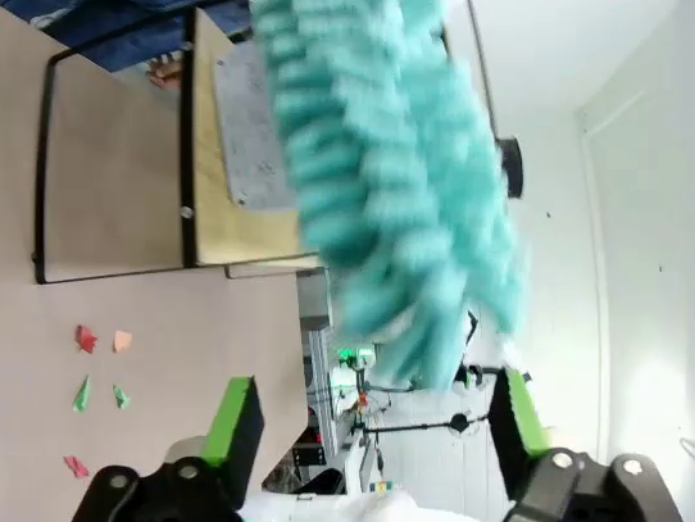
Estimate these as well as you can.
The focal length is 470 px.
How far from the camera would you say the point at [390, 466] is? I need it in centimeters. About 351.8 centimeters.
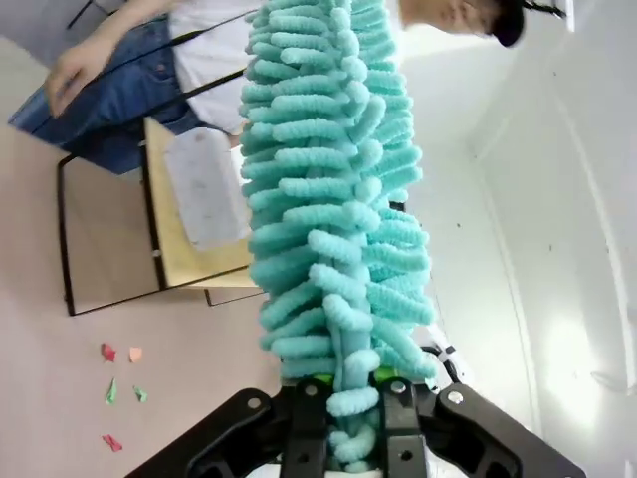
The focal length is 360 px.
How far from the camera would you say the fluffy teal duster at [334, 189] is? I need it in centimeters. About 11.3 centimeters.
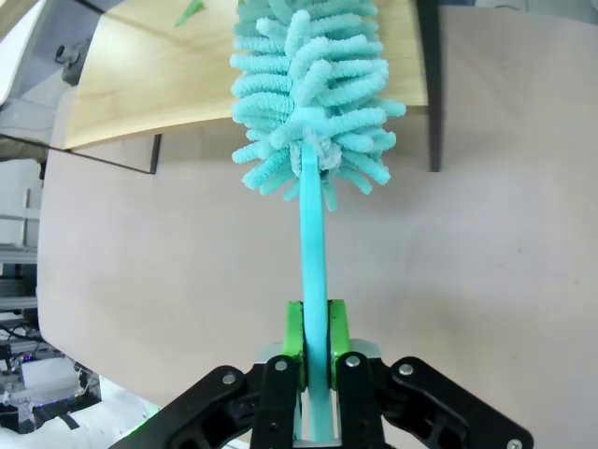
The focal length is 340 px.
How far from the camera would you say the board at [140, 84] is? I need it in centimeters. About 27.8 centimeters.
